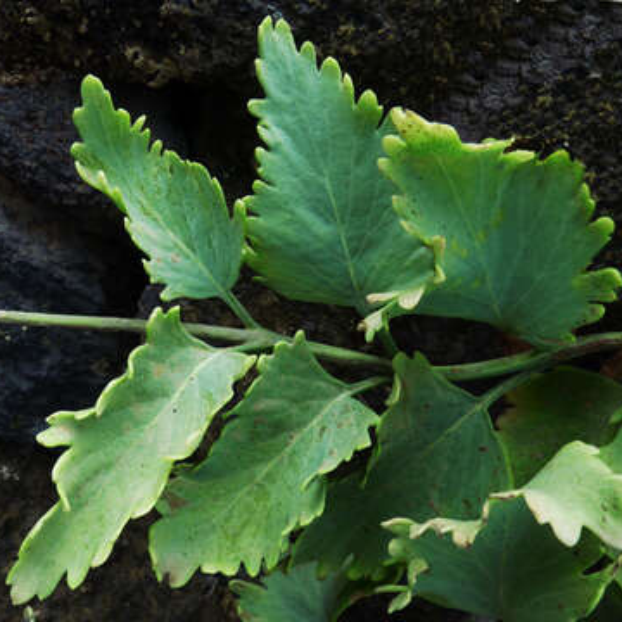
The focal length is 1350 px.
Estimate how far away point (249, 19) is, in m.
0.269
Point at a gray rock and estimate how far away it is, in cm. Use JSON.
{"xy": [7, 275], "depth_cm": 28.8}
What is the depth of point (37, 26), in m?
0.283
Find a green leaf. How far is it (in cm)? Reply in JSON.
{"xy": [325, 189], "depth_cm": 25.5}
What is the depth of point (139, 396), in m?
0.239
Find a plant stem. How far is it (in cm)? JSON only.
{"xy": [574, 353], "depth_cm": 27.0}
